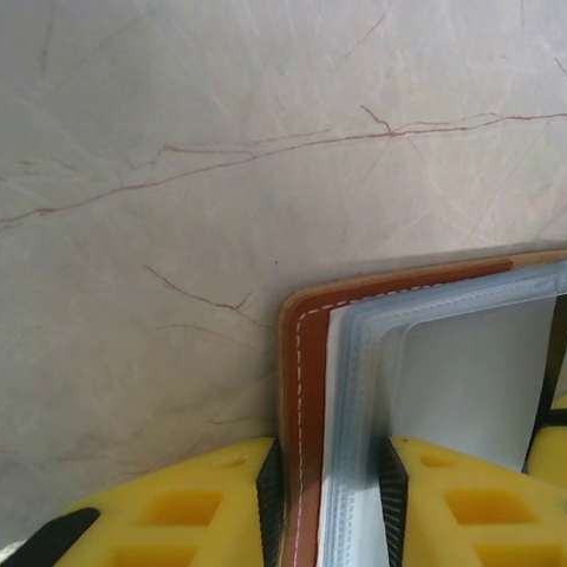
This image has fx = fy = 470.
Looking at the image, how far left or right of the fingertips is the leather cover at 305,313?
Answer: Left: 5 mm
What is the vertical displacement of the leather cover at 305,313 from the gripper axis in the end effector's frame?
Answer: Up: 34 mm
